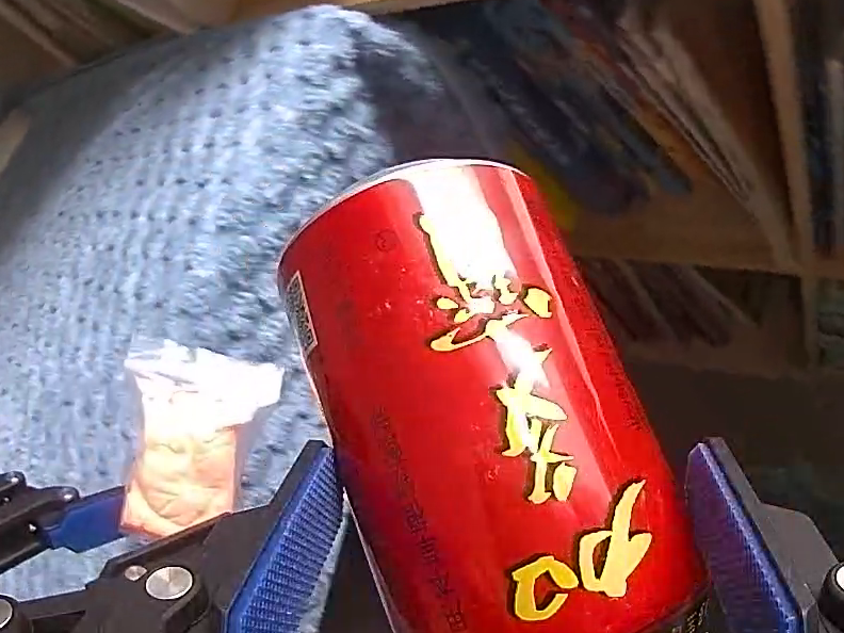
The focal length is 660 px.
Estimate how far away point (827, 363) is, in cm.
81.3
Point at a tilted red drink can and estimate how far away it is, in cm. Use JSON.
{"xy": [494, 438], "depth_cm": 10.1}
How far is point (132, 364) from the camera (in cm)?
19.8
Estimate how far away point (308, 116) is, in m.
0.346
